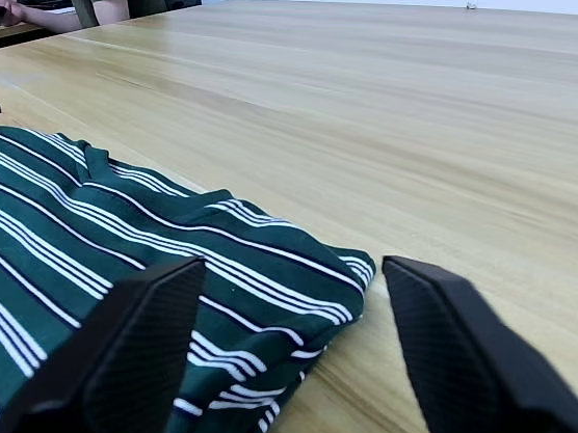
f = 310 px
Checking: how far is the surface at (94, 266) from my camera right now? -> 17.1 cm
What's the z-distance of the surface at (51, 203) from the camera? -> 21.7 cm
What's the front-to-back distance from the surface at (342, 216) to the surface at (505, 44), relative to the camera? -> 24.9 cm
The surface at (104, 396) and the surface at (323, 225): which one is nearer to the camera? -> the surface at (104, 396)
